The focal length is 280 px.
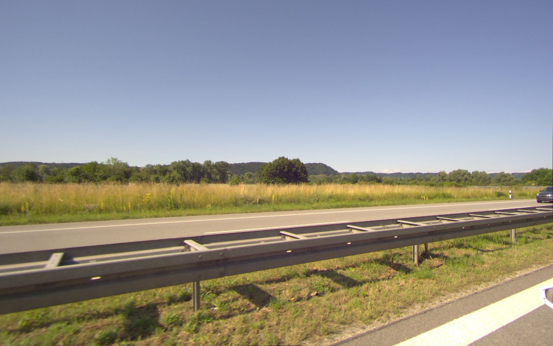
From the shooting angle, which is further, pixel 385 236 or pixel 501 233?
pixel 501 233

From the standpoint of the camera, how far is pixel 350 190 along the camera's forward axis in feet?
87.8

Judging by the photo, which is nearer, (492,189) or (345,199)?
(345,199)

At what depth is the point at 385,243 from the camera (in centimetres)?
434

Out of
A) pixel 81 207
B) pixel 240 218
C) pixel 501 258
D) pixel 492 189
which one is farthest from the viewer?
pixel 492 189

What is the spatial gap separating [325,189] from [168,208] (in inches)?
582

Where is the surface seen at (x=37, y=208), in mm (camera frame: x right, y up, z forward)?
(-12570, -1683, 14755)

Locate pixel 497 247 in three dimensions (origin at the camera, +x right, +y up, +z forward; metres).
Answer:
(4.58, -1.45, 5.93)

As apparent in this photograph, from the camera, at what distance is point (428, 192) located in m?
32.3

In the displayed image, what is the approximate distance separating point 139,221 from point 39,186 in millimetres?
8658

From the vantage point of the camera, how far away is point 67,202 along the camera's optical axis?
15603mm

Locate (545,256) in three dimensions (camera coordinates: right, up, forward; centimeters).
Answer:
(507, -148, 539)

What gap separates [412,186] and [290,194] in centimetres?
1599

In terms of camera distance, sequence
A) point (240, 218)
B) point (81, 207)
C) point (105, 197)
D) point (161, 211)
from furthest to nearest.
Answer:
point (105, 197), point (81, 207), point (161, 211), point (240, 218)

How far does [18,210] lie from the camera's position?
14402 mm

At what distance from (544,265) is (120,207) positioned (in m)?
18.2

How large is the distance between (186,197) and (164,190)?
59.3 inches

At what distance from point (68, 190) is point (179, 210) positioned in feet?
22.6

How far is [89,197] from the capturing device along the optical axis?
53.4 ft

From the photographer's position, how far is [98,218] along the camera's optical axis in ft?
39.8

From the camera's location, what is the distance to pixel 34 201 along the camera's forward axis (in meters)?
14.7

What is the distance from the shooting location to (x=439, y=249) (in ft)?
18.6

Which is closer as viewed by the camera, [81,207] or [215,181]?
[81,207]
